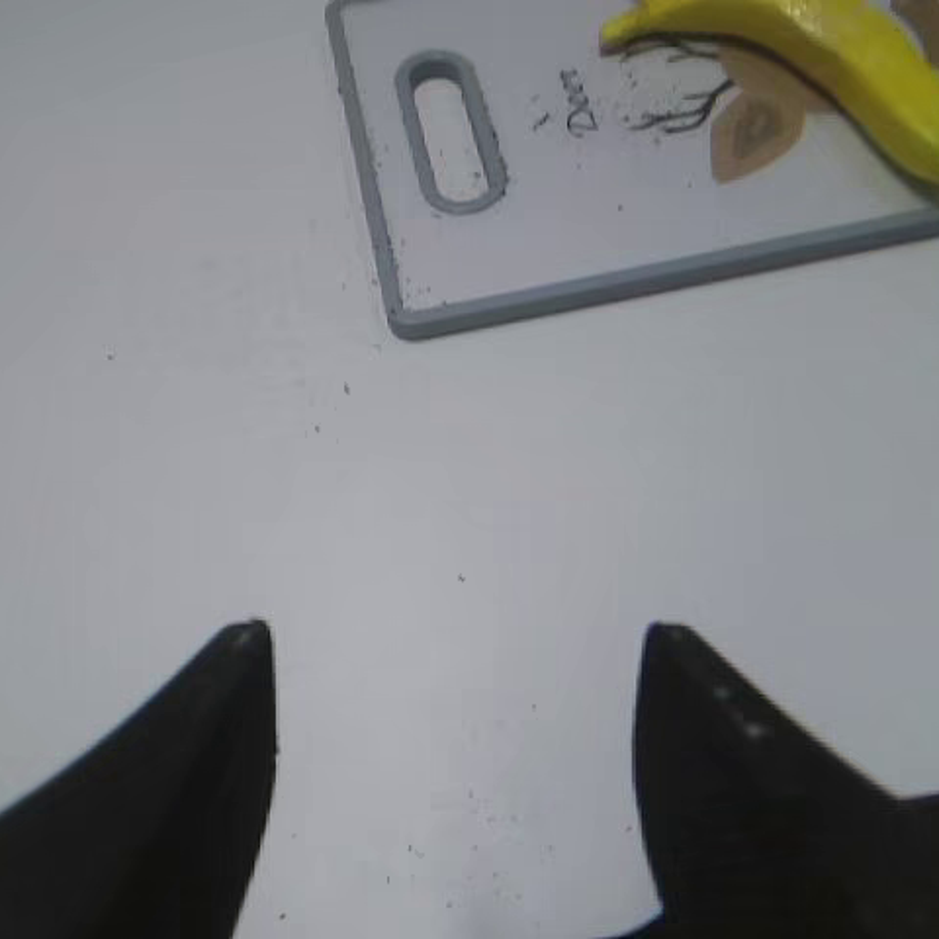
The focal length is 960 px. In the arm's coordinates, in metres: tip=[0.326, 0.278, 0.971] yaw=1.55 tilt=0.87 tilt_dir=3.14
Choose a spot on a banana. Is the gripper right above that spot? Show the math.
Banana: at (846, 44)
Where the gripper would land: (458, 874)
Error right in the picture ≈ 0.175 m
Error up in the picture ≈ 0.339 m
Picture right, in the arm's axes = (cos(yaw), sin(yaw)) = (cos(1.55), sin(1.55)) = (0.021, 1.000)
Picture up, in the arm's axes = (-sin(yaw), cos(yaw)) = (-1.000, 0.021)
Move = error right × picture right + error up × picture up = 0.175 × (0.021, 1.000) + 0.339 × (-1.000, 0.021) = (-0.335, 0.182) m
Target = tip + move = (0.326, 0.278) + (-0.335, 0.182) = (-0.009, 0.460) m
Distance to move = √((-0.335)² + 0.182²) = 0.381 m
Lined up (within 0.02 m)? 0.381 ≥ 0.02, so no
